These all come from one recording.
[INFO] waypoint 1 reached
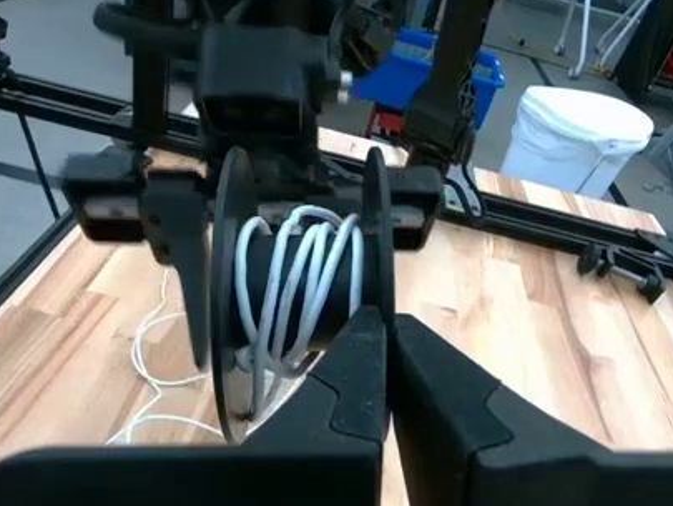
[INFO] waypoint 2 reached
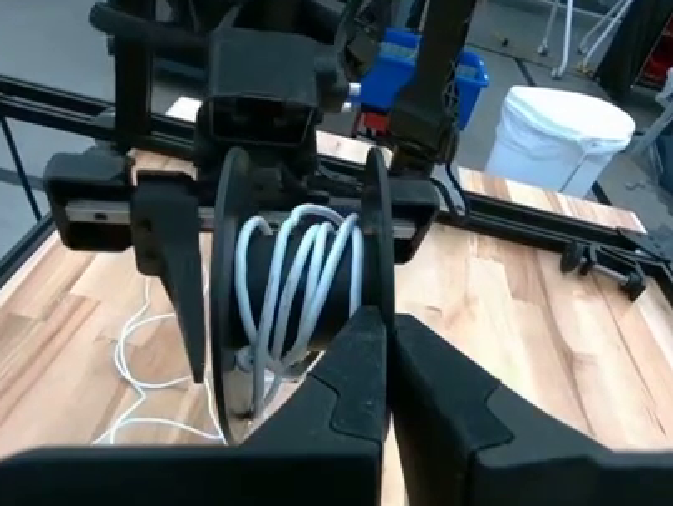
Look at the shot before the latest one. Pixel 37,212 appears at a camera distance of one thousand six hundred seventy-one millimetres.
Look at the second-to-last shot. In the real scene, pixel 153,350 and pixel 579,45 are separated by four thousand eight hundred eighty-eight millimetres, point to point.
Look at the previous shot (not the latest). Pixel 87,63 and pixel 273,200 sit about two thousand six hundred forty-three millimetres from each other.
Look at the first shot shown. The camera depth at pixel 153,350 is four hundred forty-six millimetres.
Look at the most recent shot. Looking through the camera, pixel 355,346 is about eighty-six millimetres away.
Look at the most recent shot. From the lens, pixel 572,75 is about four thousand one hundred twenty-two millimetres away.
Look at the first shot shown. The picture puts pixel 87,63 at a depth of two thousand four hundred eighty-five millimetres.
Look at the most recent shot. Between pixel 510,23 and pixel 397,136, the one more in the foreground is pixel 397,136.
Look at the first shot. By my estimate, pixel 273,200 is two hundred fifty-nine millimetres from the camera.
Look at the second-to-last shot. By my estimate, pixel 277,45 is two hundred seventeen millimetres from the camera.
